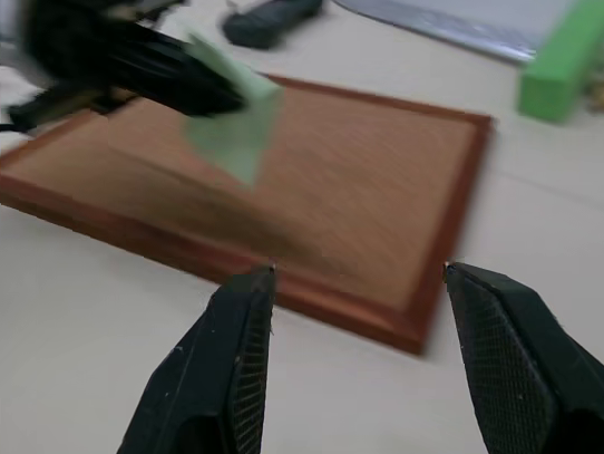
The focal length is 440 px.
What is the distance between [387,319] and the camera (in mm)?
236

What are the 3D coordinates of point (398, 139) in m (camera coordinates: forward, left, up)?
(0.394, -0.087, 0.078)

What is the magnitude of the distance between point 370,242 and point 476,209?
0.329ft

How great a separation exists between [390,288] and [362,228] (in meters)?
0.059

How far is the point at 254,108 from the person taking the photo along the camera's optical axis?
23.9cm

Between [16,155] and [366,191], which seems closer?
[366,191]

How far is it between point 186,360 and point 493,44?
60.6 centimetres

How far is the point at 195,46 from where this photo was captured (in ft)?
0.742

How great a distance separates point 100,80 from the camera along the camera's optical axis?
0.238 meters

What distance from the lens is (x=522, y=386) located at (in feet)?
0.207

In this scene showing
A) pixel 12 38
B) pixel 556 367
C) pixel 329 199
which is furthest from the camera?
pixel 329 199

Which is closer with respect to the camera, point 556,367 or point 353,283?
point 556,367

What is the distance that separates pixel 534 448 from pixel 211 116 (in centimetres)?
22.5

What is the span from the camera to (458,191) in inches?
13.04

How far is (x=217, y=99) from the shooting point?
0.766ft

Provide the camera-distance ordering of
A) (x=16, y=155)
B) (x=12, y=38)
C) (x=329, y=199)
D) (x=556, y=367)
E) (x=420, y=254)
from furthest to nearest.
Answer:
(x=16, y=155)
(x=329, y=199)
(x=420, y=254)
(x=12, y=38)
(x=556, y=367)

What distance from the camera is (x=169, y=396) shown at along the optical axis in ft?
0.202

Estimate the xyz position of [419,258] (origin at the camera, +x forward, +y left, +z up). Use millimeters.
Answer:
(277, -76, -20)

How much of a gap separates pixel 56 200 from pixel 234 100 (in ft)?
0.645

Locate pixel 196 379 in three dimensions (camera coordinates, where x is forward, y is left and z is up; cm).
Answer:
(6.3, 1.5, -2.2)

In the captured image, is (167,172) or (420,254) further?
(167,172)

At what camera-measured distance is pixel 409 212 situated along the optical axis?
314mm
